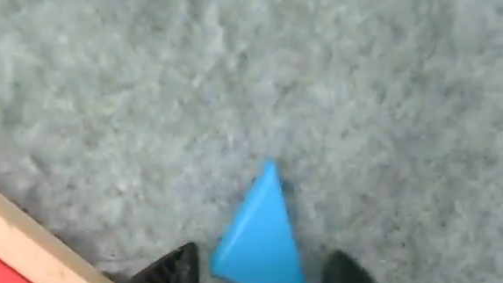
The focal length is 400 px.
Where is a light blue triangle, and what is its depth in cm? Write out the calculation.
Pixel: (255, 256)
Edges: (212, 259), (293, 238)
Size in pixels = √((293 - 212)² + (259 - 238)²) = 84 px
True size ≈ 2.6 cm
Depth = focal length × true size / size in pixels = 400 × 2.6 / 84 = 12.4 cm
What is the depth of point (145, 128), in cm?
11.2
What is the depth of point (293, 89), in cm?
11.5
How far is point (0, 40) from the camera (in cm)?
10.3
